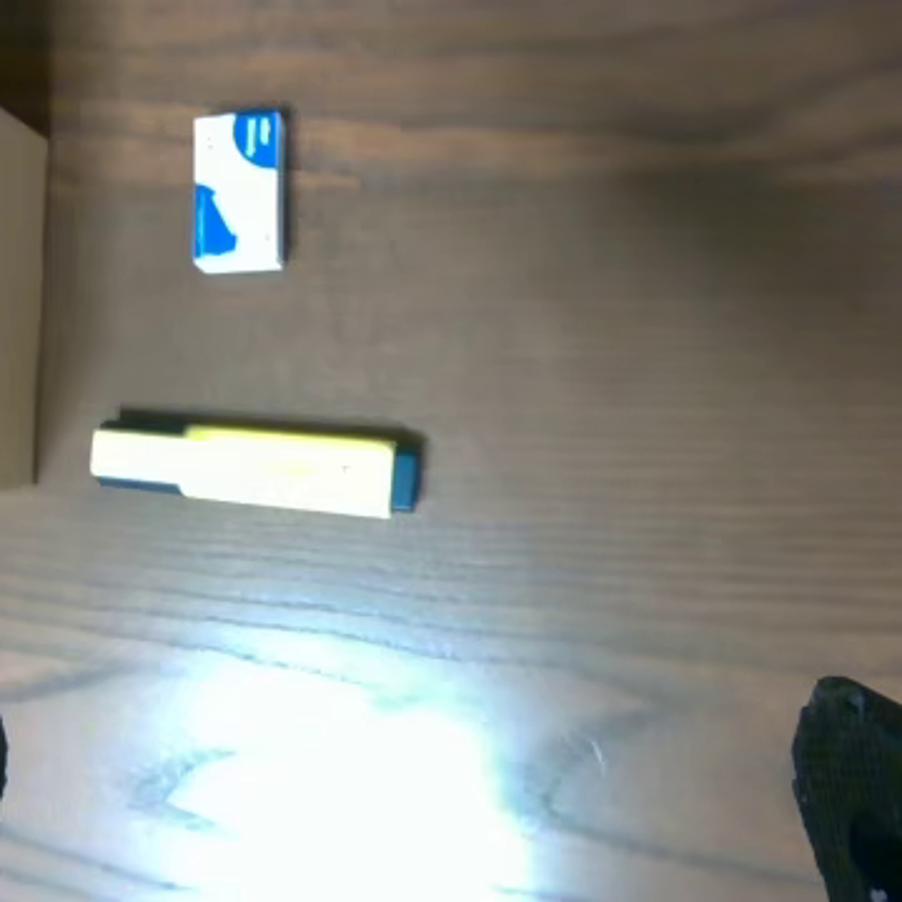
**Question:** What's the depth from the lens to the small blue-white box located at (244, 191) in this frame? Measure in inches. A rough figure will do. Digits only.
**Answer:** 11

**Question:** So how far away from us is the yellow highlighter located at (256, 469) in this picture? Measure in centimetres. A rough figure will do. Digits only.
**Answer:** 28

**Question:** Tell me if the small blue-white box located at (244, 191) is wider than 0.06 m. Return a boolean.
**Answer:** false

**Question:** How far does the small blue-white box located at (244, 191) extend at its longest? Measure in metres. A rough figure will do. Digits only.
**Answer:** 0.06

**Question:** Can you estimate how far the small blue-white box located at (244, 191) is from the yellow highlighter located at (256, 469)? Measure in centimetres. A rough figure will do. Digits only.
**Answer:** 10

